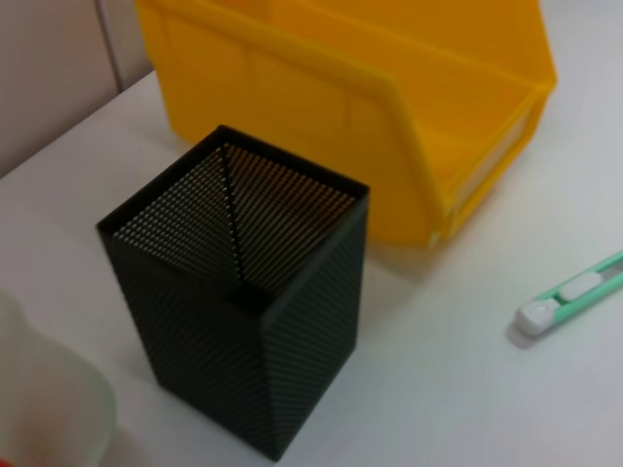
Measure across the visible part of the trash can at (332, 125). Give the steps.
Real size ≈ 23.1 cm
Opposite edges: (170, 125), (536, 125)
Size in the image = 536 − 170 = 366 px
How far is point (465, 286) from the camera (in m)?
0.322
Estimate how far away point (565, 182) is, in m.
0.377
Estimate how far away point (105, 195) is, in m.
0.374
